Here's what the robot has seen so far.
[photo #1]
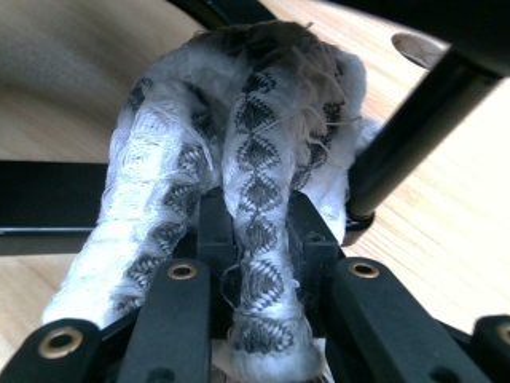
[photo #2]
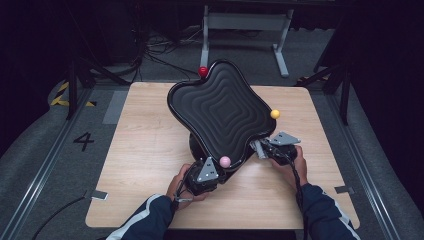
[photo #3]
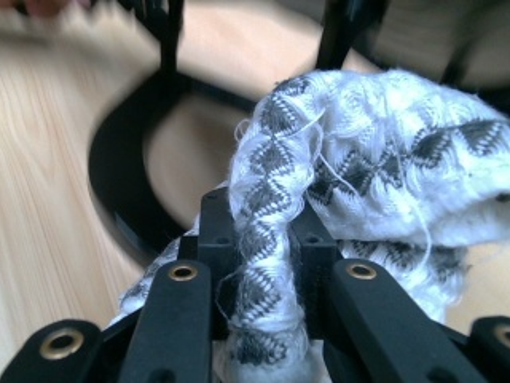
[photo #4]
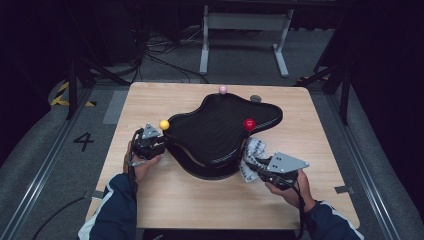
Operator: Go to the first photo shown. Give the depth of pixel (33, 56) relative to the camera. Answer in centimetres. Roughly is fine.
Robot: 15 cm
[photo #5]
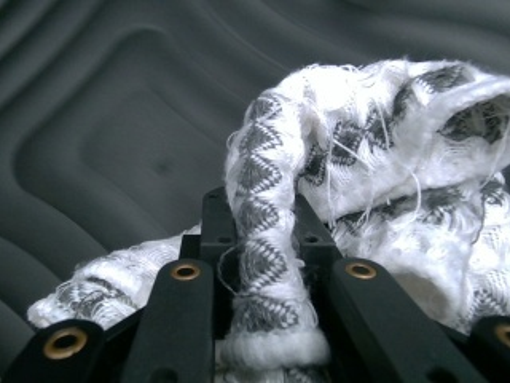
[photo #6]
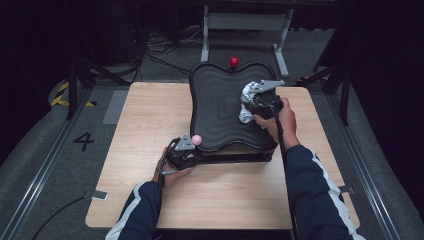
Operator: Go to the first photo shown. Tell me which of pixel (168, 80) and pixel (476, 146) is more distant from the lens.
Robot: Pixel (476, 146)
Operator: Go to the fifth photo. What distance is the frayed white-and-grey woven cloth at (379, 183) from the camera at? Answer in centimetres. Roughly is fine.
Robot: 10 cm
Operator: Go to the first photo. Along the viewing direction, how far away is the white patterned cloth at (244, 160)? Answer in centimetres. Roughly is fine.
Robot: 8 cm
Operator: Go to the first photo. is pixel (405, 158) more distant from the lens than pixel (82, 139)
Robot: No
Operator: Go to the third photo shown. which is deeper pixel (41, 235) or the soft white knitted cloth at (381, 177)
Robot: Pixel (41, 235)
